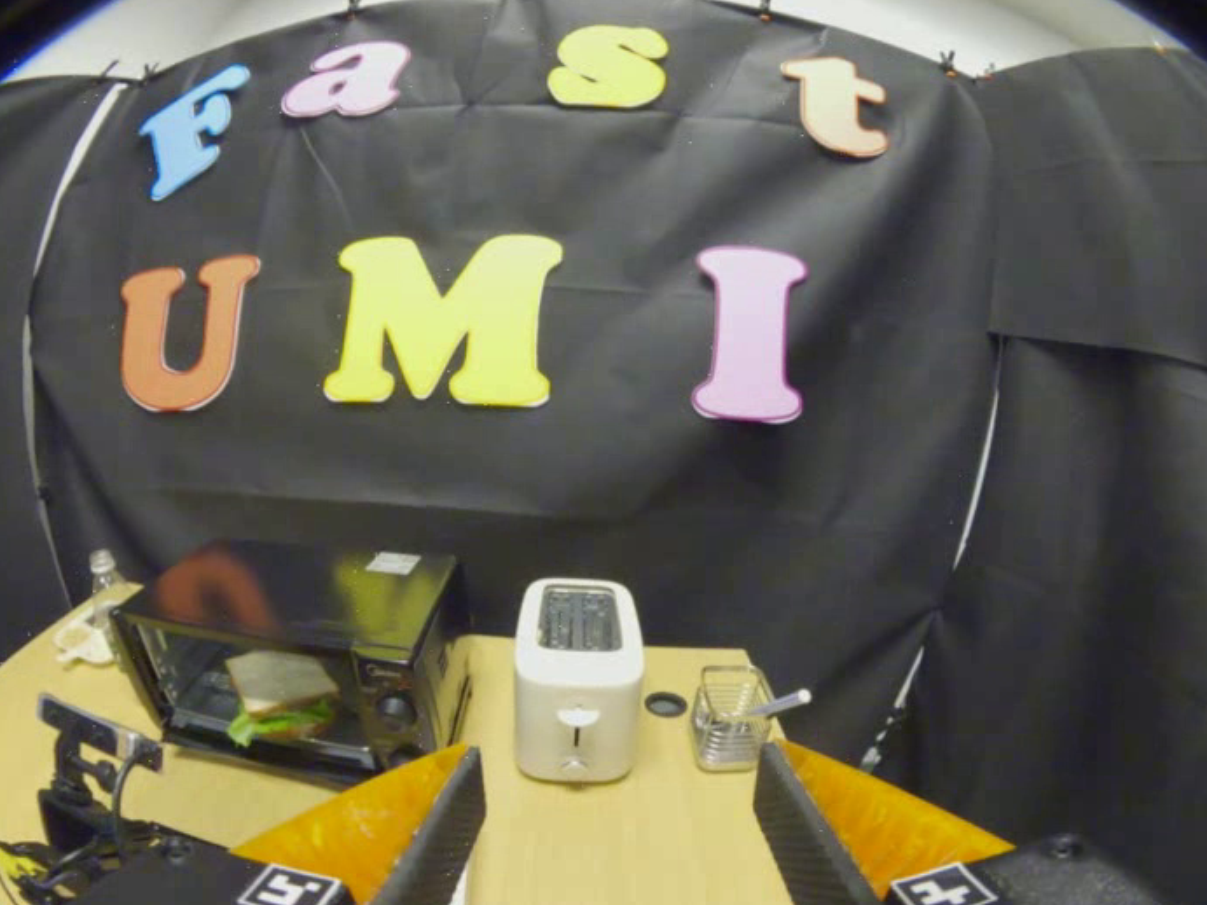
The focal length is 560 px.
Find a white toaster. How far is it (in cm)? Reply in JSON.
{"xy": [573, 617], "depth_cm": 54.5}
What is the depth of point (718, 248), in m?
0.704
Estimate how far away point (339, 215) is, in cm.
68.5
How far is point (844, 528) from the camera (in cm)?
82.3
